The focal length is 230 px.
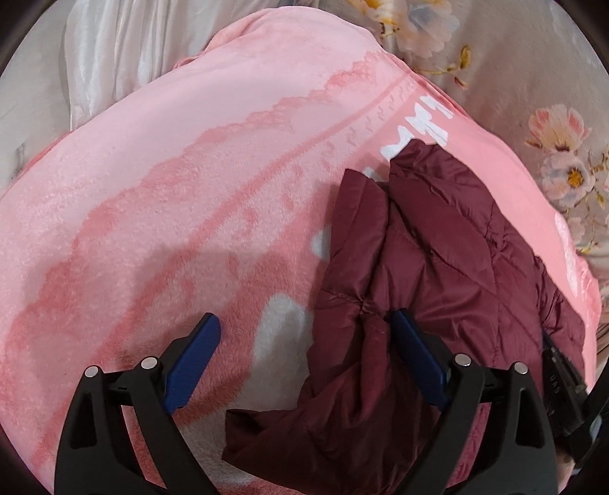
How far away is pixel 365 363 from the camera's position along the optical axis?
9.3 cm

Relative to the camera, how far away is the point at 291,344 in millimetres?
114

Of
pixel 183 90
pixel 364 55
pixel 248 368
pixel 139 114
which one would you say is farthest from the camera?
pixel 364 55

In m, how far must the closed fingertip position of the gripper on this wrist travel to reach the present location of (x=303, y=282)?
0.014

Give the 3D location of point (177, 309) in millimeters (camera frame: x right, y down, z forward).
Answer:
(-66, 33, 106)

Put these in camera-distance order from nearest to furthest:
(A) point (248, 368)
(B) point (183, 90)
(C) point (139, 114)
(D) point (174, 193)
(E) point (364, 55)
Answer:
(A) point (248, 368) < (D) point (174, 193) < (C) point (139, 114) < (B) point (183, 90) < (E) point (364, 55)

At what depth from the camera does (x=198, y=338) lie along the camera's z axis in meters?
0.084

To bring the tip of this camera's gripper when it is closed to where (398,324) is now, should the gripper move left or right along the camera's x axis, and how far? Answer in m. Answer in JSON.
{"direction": "right", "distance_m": 0.045}

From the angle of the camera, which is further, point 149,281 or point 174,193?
point 174,193

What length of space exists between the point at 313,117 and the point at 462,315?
0.241 m

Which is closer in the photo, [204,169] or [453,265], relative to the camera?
[453,265]

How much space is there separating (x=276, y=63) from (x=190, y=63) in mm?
137

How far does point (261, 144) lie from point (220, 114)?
0.219ft

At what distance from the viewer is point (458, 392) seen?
4.8 cm

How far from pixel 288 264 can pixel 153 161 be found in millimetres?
136

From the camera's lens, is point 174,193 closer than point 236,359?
No

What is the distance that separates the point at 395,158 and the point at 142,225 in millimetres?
194

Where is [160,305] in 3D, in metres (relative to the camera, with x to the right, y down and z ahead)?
(-0.076, 0.032, 0.104)

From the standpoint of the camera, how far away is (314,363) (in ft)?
0.332

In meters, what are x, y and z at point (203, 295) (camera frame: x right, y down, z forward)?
(-0.054, 0.026, 0.114)

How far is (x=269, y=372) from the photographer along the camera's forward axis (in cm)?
10.5

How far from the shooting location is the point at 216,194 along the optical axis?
14.8 cm

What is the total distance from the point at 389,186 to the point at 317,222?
58 mm

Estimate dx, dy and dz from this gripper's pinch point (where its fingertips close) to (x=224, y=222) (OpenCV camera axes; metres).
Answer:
(-0.049, -0.049, 0.008)

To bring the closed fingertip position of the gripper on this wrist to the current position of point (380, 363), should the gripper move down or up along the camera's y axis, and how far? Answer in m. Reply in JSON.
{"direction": "down", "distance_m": 0.018}

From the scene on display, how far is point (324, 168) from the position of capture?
0.622 ft

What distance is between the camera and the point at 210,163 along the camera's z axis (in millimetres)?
161
